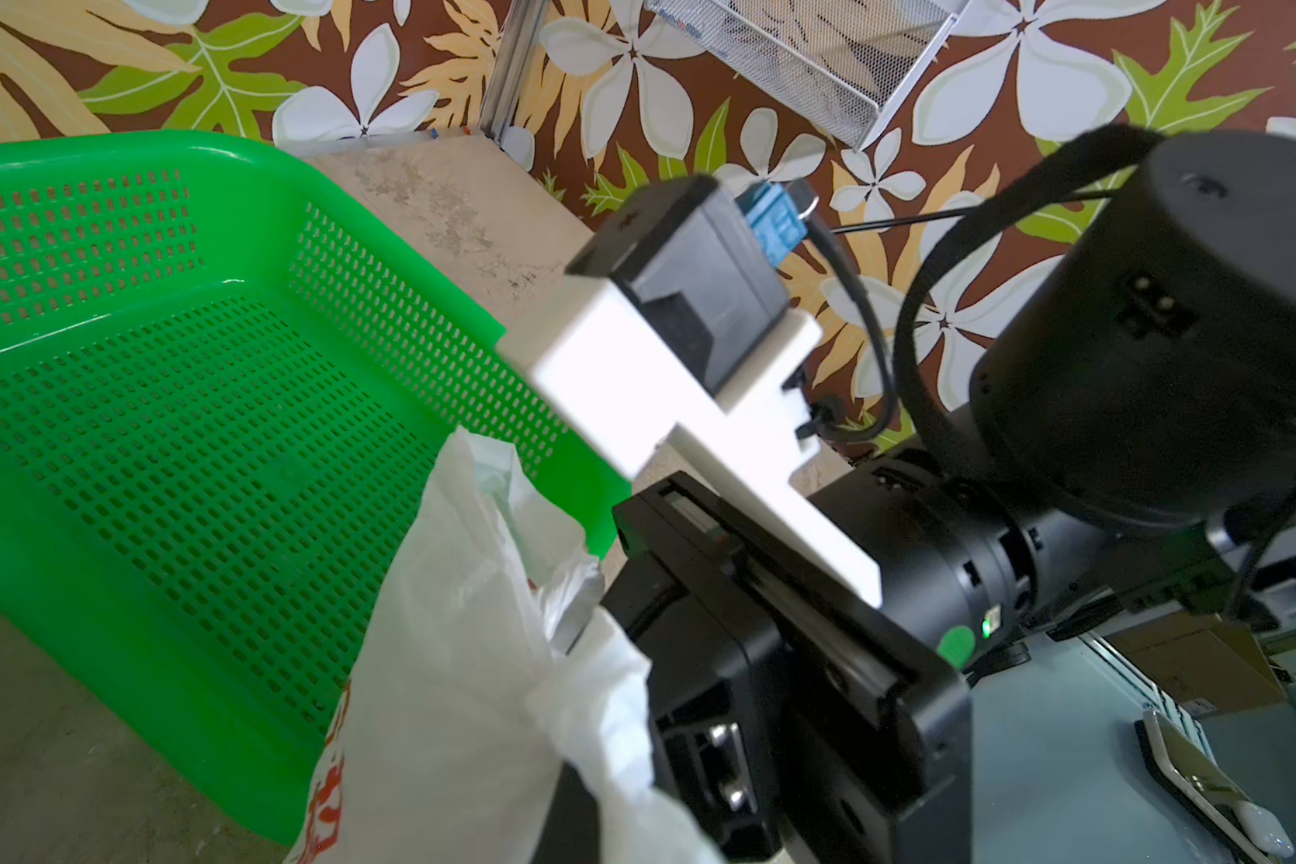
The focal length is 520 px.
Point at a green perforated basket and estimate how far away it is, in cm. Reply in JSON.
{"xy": [181, 377], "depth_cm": 34.0}
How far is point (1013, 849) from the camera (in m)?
0.453
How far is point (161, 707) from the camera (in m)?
0.182
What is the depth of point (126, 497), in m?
0.290
